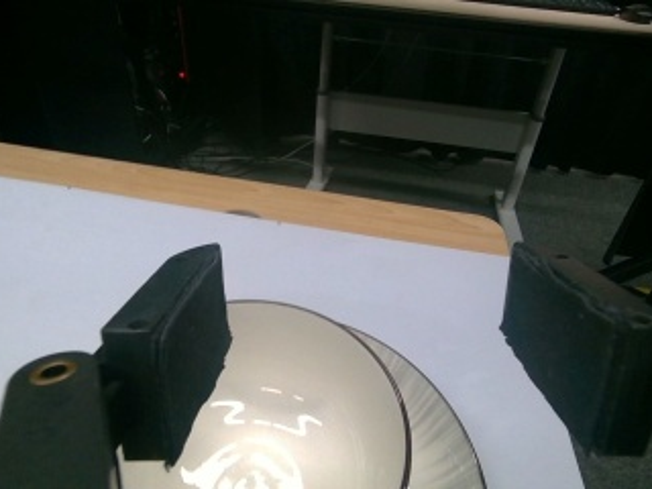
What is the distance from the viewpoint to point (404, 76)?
1743mm

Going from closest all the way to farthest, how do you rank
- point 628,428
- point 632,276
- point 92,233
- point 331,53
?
point 628,428 → point 92,233 → point 632,276 → point 331,53

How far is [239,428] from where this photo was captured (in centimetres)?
20.2

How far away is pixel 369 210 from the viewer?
438 mm

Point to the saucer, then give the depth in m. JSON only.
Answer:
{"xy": [451, 432], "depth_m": 0.196}

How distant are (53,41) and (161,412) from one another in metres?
1.594

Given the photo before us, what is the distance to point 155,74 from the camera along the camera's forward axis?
1.726 m

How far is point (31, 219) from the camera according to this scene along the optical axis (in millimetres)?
362

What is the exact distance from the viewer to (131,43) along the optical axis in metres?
1.513

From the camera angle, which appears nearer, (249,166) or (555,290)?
(555,290)

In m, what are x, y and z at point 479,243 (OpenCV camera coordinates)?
(0.142, -0.001, 0.409)

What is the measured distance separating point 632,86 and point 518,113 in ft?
1.451

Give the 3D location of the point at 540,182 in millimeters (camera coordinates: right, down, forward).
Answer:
(953, -275, 1952)

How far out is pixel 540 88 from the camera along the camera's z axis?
1478mm

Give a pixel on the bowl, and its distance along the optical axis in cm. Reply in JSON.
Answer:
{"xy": [304, 406], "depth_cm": 20.4}

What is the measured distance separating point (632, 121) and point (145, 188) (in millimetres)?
1883

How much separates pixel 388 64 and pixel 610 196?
1.103 metres

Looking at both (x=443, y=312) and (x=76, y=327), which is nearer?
(x=76, y=327)

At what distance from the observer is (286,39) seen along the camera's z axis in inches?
64.82
